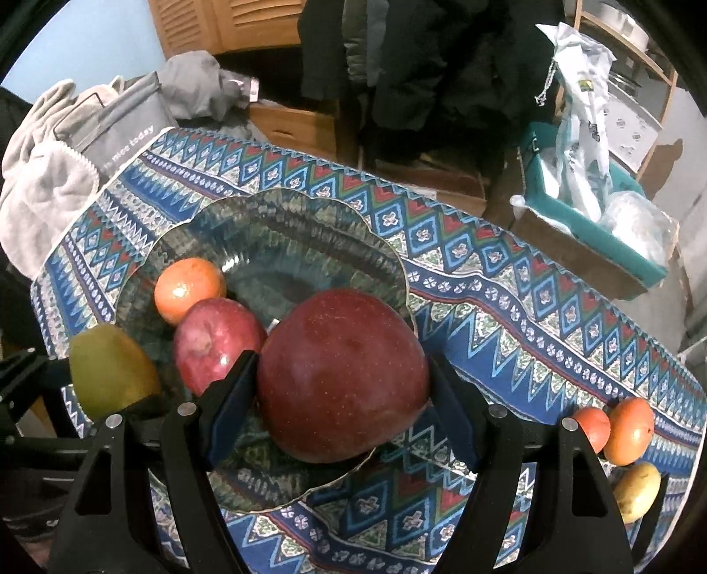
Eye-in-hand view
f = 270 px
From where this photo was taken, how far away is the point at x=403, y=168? 24.6 inches, roughly.
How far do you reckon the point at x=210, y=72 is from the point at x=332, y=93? Around 14.7 inches, point to point.
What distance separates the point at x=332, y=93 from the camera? Maybe 17.5 inches.
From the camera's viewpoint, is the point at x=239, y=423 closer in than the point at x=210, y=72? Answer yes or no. Yes.
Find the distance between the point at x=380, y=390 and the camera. It's roughly 3.2 inches from the lens.
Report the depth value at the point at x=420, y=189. 22.2 inches from the camera.
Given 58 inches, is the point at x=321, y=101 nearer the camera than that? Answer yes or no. Yes.
